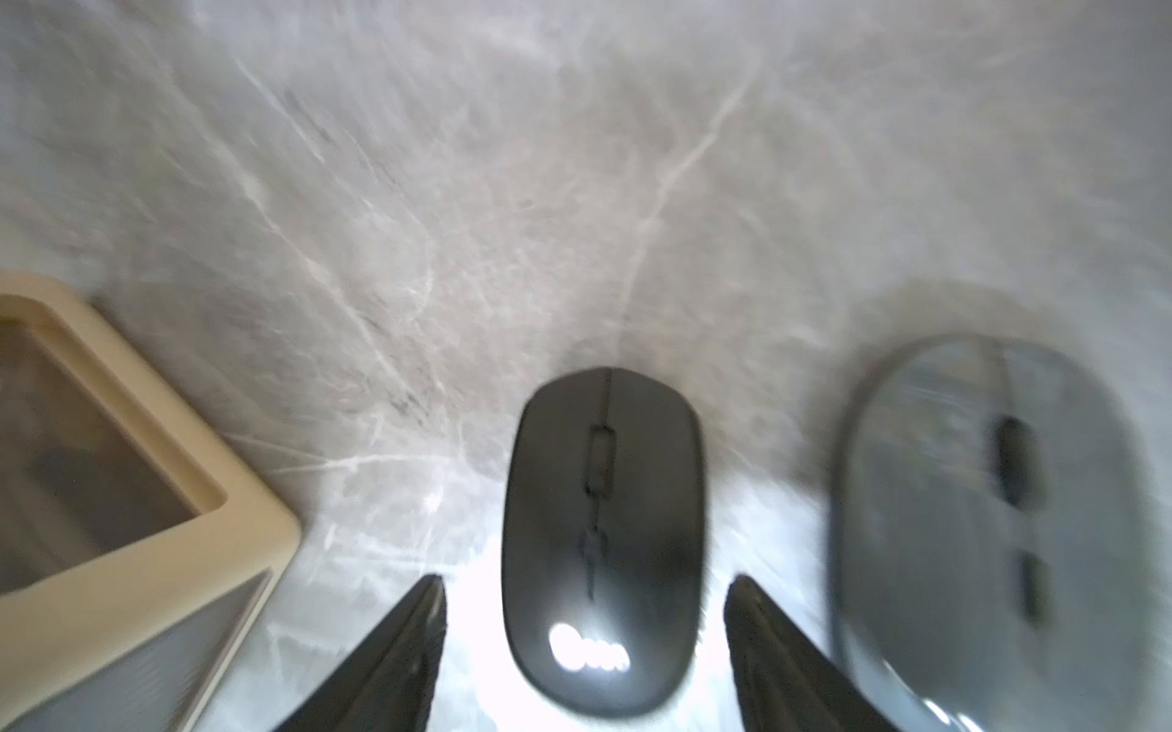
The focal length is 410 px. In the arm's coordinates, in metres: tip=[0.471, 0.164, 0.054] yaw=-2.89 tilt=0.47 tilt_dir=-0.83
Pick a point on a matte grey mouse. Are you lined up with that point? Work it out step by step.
Matte grey mouse: pixel (602, 538)
Spot straight below the gripper: (597, 570)
Error right in the image: about 0.001 m
Error up in the image: about 0.008 m
Image right, in the arm's axes = (cos(yaw), sin(yaw)) = (cos(-2.89), sin(-2.89)) = (-0.969, -0.249)
Image up, in the arm's axes = (-sin(yaw), cos(yaw)) = (0.249, -0.969)
Move = error right * image right + error up * image up = 0.001 * (-0.969, -0.249) + 0.008 * (0.249, -0.969) = (0.001, -0.008) m
Target = tip + move = (0.471, 0.164) + (0.001, -0.008) = (0.472, 0.156) m
Distance to move = sqrt(0.001^2 + (-0.008)^2) = 0.008 m
Lined up (within 0.02 m)? 0.008 < 0.02, so yes
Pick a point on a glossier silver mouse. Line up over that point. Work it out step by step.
Glossier silver mouse: pixel (989, 538)
Spot straight below the gripper: (597, 570)
Error right in the image: about 0.085 m
Error up in the image: about 0.017 m
Image right, in the arm's axes = (cos(yaw), sin(yaw)) = (cos(-2.89), sin(-2.89)) = (-0.969, -0.249)
Image up, in the arm's axes = (-sin(yaw), cos(yaw)) = (0.249, -0.969)
Move = error right * image right + error up * image up = 0.085 * (-0.969, -0.249) + 0.017 * (0.249, -0.969) = (-0.078, -0.038) m
Target = tip + move = (0.471, 0.164) + (-0.078, -0.038) = (0.393, 0.126) m
Distance to move = sqrt((-0.078)^2 + (-0.038)^2) = 0.087 m
Lined up before the move (within 0.02 m)? 0.087 >= 0.02, so no
